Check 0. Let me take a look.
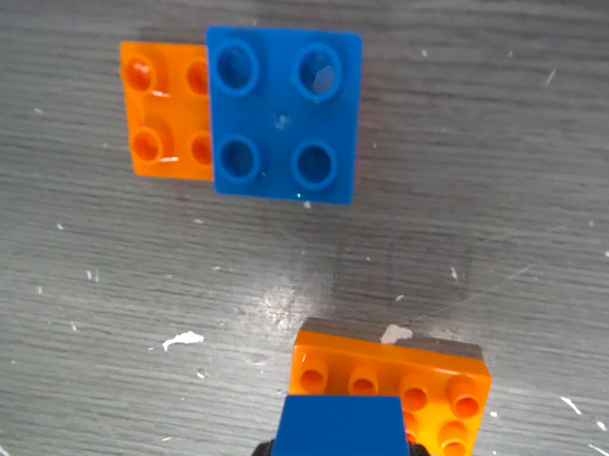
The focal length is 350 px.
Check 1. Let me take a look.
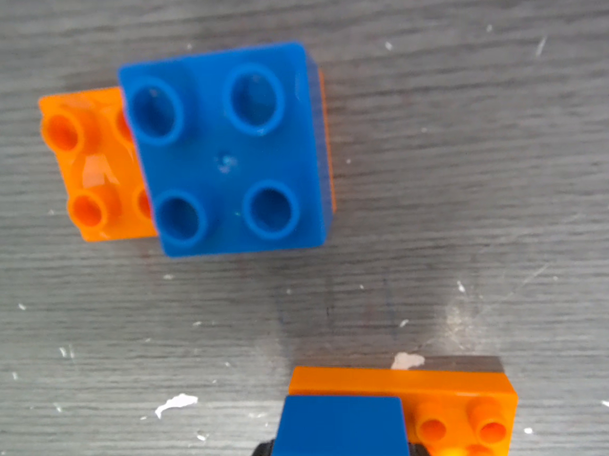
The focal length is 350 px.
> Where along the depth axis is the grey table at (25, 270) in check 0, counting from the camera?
13.9 centimeters
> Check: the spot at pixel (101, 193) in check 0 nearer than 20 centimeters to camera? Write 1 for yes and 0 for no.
1
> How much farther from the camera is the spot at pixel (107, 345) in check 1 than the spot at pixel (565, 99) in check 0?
3.0 centimeters
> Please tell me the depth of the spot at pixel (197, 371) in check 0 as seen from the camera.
13.3 centimeters
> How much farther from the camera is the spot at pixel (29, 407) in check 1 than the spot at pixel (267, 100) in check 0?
5.3 centimeters
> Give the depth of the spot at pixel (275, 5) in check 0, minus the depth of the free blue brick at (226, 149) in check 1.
3.7 centimeters
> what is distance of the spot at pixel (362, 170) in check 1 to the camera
8.8 centimeters
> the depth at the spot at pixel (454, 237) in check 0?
10.1 centimeters
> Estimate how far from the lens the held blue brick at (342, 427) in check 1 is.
8.3 centimeters
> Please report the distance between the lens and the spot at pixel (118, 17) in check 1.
9.2 centimeters
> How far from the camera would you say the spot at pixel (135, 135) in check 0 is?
10.2 centimeters
